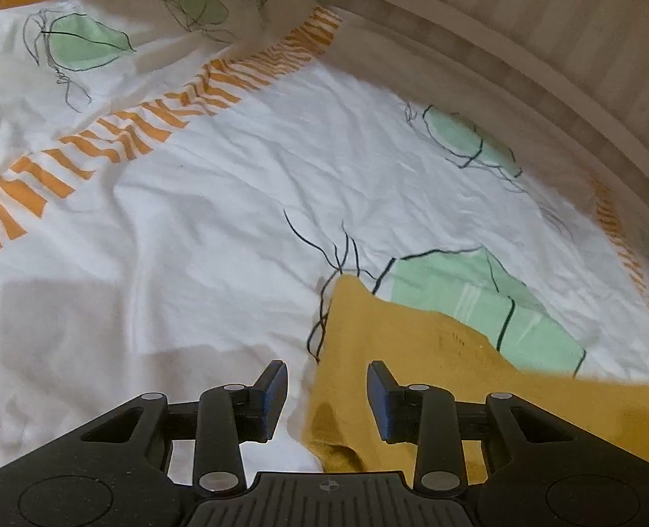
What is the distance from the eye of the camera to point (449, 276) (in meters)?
0.343

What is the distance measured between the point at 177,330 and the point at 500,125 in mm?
858

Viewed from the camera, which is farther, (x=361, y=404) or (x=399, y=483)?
(x=361, y=404)

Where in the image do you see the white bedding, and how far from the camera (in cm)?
[212,209], 30.4 cm

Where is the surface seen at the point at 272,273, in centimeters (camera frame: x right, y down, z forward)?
(-3.9, 0.8, 28.0)

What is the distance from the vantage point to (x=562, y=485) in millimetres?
50

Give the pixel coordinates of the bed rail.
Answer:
(559, 78)

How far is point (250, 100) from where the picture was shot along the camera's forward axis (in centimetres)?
46.9

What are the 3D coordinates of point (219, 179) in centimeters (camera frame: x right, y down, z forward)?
(-9.7, -7.9, 33.6)

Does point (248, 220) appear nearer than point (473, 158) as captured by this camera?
Yes

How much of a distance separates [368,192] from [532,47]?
82.9cm

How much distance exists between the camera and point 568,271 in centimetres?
45.0

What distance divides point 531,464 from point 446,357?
23.4 cm

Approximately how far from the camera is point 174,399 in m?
0.182

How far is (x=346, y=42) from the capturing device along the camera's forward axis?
0.795m

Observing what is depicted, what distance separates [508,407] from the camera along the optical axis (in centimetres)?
8.5

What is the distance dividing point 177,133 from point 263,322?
0.245m

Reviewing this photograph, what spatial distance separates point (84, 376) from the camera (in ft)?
0.561

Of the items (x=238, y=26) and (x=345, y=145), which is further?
(x=238, y=26)
